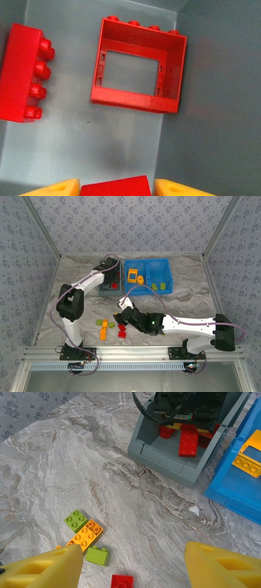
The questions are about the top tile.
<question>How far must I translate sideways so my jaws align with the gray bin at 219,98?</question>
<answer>Roughly 0.056 m to the right.</answer>
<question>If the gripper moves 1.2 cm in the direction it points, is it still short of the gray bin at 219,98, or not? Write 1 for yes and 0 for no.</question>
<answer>1</answer>
